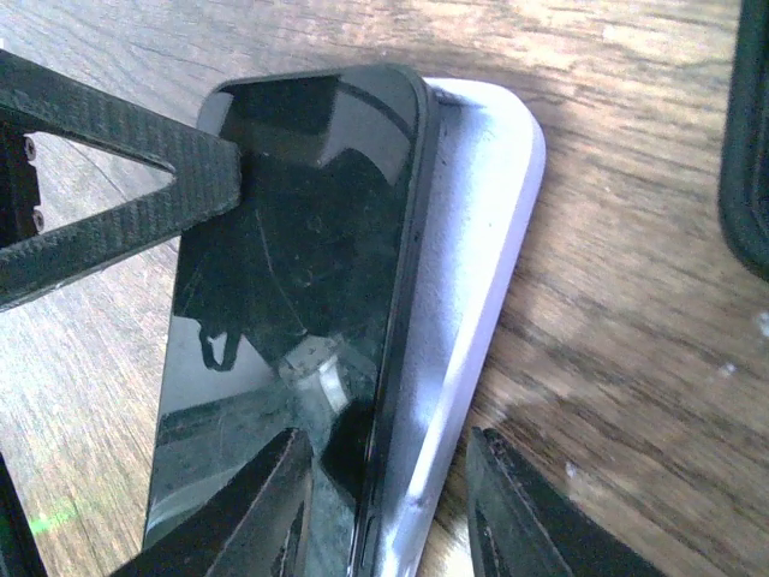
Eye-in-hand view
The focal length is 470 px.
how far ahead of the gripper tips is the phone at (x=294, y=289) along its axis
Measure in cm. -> 2.3
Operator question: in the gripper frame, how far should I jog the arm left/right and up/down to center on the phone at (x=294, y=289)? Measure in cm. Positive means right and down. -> [-2.1, -2.7]
